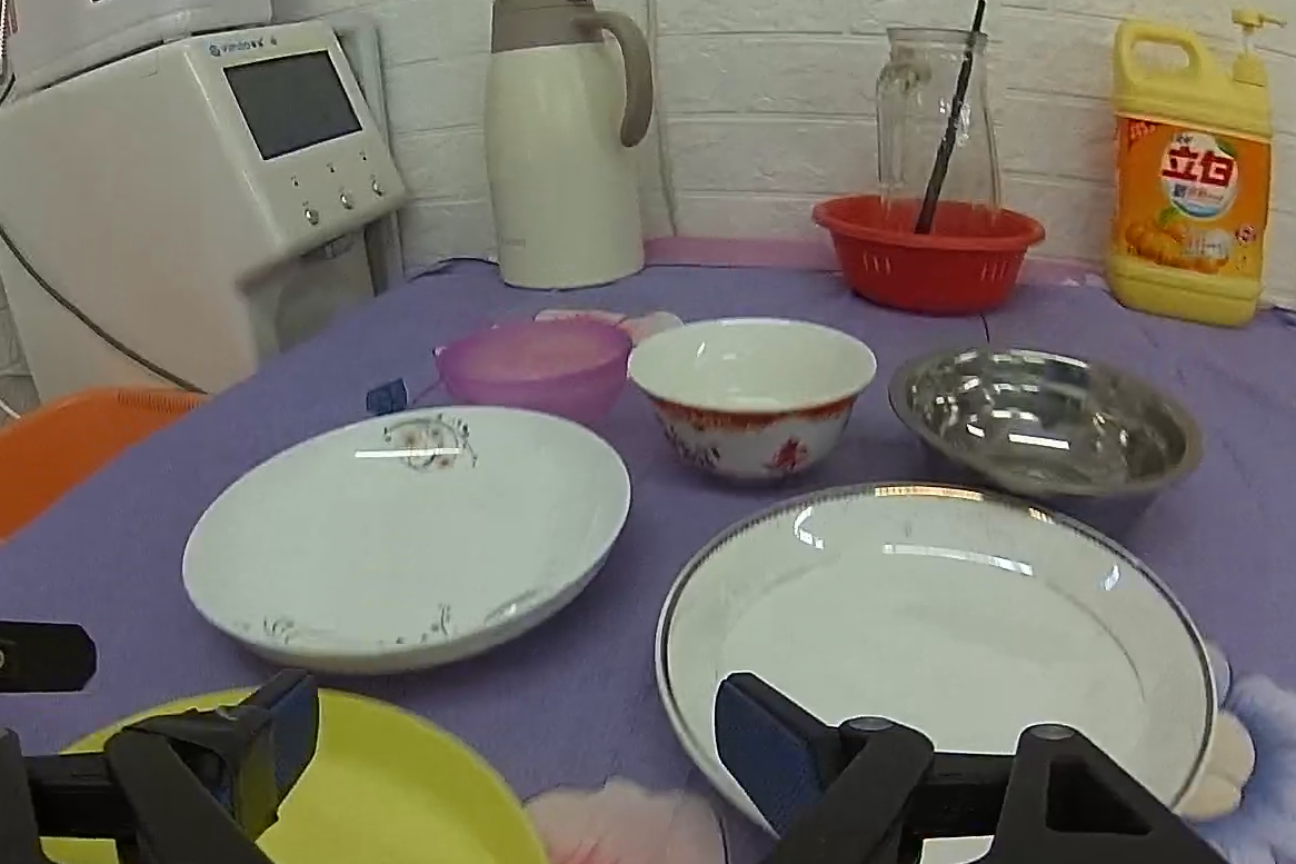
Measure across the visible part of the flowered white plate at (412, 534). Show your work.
Real span ≈ 16.9 cm
Opposite edges: (183, 586), (630, 497)
Span in the image = √((630 - 183)² + (586 - 497)²) = 456 px
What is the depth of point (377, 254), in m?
0.868
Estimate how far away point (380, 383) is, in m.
0.521
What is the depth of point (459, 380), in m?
0.390
